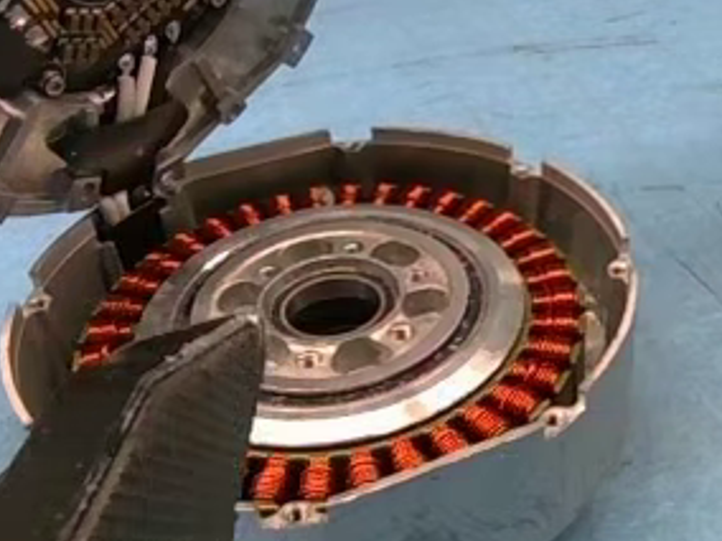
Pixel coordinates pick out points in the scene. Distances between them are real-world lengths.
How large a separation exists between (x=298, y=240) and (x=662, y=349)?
0.07 m

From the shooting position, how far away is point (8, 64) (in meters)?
0.16

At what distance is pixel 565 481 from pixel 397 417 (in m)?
0.03

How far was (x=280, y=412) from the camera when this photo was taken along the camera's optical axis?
15.8cm

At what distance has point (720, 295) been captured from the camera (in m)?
0.21

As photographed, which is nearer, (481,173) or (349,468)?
(349,468)

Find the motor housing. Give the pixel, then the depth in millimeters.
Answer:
(329, 369), 163 millimeters

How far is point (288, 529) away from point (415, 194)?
0.08 metres

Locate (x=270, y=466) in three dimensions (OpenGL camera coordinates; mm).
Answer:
(-13, -29, -150)

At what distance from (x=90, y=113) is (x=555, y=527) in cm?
10.0

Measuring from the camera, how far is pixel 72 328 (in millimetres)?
179

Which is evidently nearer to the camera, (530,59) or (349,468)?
(349,468)

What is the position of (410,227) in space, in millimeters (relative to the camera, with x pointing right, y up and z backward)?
(9, 8, -188)

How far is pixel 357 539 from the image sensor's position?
0.443ft

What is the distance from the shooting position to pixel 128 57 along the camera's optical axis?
0.569 feet

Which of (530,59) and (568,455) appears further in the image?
(530,59)

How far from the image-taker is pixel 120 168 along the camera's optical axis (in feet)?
0.59

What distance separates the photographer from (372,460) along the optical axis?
148 millimetres
